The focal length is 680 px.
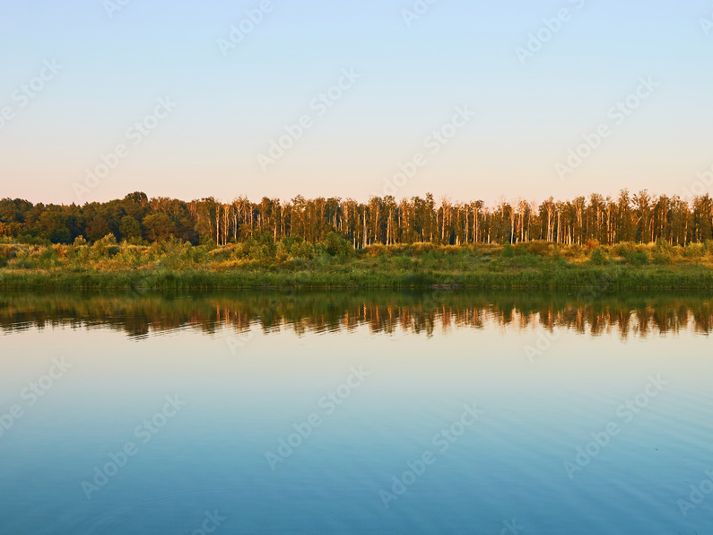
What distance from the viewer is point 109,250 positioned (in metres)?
57.3

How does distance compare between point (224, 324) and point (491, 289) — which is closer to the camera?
point (224, 324)

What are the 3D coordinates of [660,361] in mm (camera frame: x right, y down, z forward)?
(6928, 2136, 15569)

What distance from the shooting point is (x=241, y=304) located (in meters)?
30.1

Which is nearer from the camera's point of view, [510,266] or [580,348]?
[580,348]

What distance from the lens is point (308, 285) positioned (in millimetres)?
40861

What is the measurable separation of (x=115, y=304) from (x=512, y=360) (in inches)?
787

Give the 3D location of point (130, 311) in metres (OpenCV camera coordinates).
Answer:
(-9.00, 1.73, 27.32)

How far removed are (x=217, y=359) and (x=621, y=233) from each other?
204 ft

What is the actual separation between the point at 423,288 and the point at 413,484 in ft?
107

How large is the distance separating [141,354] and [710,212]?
241ft

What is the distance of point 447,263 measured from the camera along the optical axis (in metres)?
49.4

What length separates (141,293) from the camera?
120ft

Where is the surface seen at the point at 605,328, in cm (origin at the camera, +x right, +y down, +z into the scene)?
(783, 193, 2145)

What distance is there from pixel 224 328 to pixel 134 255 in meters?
30.8

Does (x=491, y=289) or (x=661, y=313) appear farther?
(x=491, y=289)

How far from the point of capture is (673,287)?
3902 centimetres

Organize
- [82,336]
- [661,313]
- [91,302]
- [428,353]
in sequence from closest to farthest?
[428,353] < [82,336] < [661,313] < [91,302]

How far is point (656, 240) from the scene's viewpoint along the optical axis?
2756 inches

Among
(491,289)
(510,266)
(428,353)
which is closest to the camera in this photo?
(428,353)

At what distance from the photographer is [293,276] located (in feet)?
138

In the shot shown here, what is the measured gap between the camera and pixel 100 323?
75.2 ft

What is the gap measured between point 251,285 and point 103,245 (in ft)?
74.1
